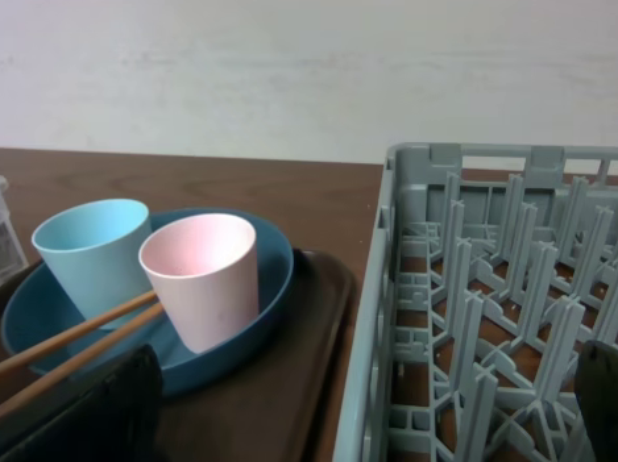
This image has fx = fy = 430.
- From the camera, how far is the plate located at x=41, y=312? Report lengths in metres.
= 0.309
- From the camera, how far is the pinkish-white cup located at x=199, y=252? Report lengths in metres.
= 0.312
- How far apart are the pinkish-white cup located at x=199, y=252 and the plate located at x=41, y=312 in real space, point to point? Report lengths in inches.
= 4.8
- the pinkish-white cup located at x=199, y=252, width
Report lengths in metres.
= 0.065
